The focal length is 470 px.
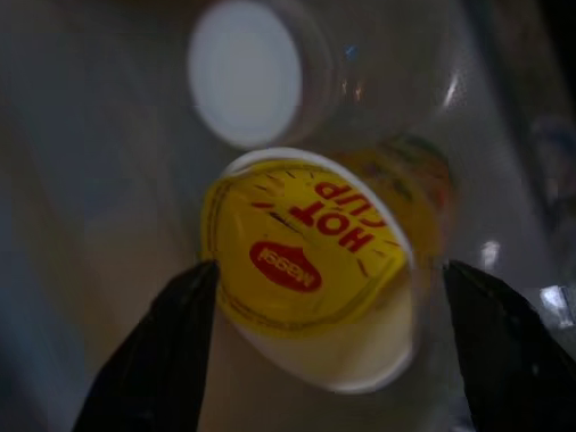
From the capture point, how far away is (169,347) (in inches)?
3.02

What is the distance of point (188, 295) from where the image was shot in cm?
8.9

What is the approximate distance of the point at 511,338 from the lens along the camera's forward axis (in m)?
0.078

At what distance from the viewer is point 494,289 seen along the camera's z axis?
0.088 m

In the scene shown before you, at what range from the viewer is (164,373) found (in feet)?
0.238

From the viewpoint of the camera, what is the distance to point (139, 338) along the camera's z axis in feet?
0.256

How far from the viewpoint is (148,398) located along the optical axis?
0.223 feet

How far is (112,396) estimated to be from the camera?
0.069 m
